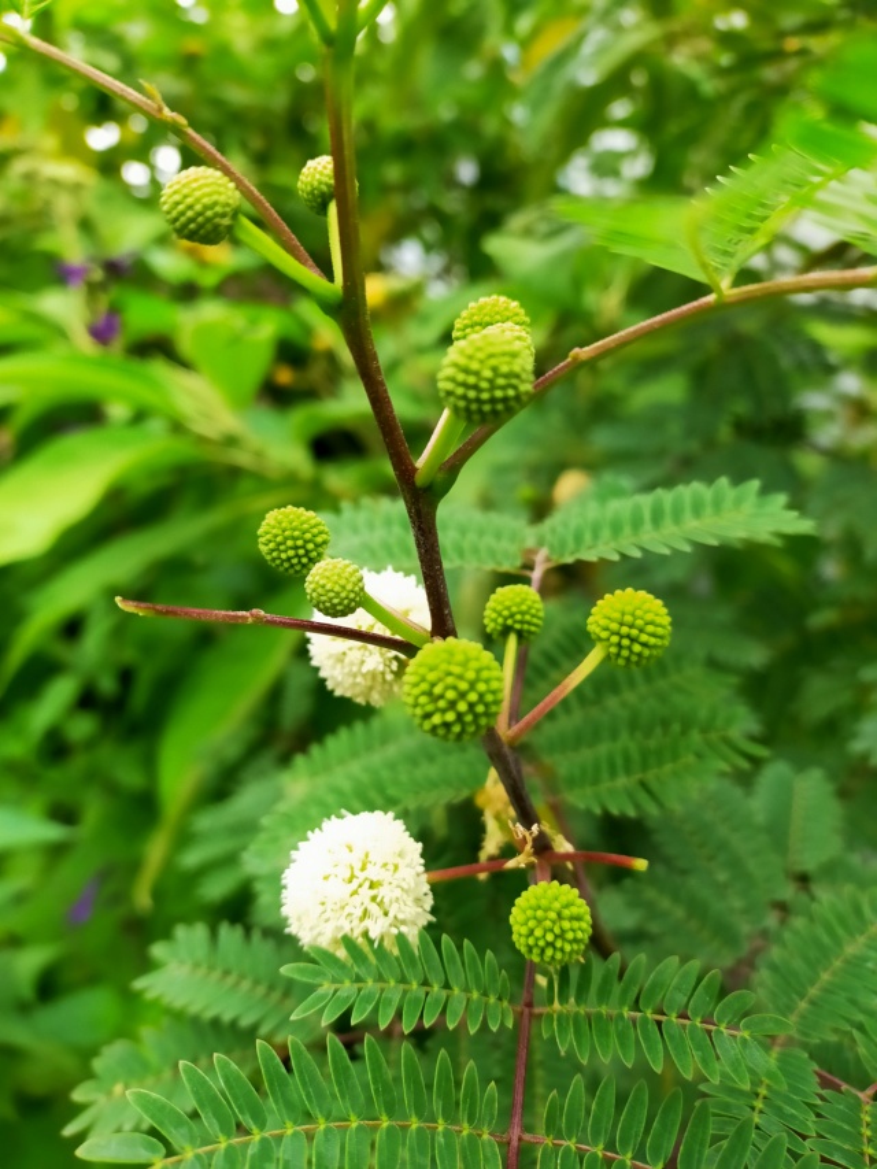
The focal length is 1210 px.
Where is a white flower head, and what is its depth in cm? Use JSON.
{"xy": [356, 883], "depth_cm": 18.0}
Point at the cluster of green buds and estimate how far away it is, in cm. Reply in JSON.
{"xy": [481, 374], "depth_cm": 15.1}
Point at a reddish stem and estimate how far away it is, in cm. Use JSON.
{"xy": [263, 621], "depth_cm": 16.7}
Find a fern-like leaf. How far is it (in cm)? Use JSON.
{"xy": [563, 1012], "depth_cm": 18.2}
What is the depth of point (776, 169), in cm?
15.4
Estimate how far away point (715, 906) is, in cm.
23.9
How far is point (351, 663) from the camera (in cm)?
19.2
